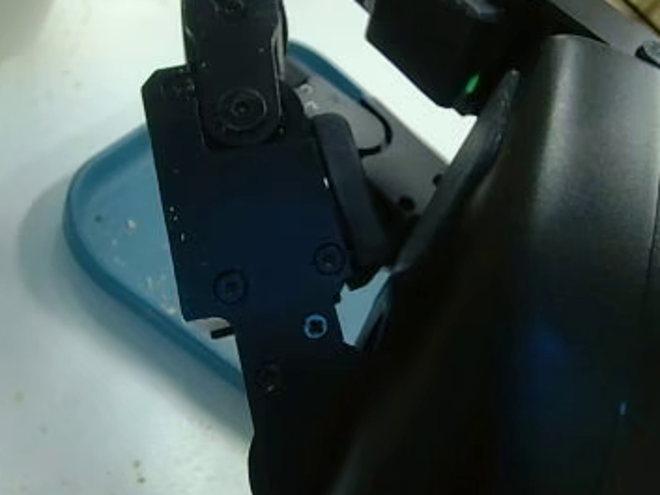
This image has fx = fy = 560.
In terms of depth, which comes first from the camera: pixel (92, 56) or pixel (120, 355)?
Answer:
Pixel (120, 355)
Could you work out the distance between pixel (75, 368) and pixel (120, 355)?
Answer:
1.3 cm
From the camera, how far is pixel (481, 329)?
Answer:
5.5 cm
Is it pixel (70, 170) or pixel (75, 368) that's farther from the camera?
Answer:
Pixel (70, 170)
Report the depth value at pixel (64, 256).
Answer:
18.7 cm
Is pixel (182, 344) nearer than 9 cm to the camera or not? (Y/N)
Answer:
N
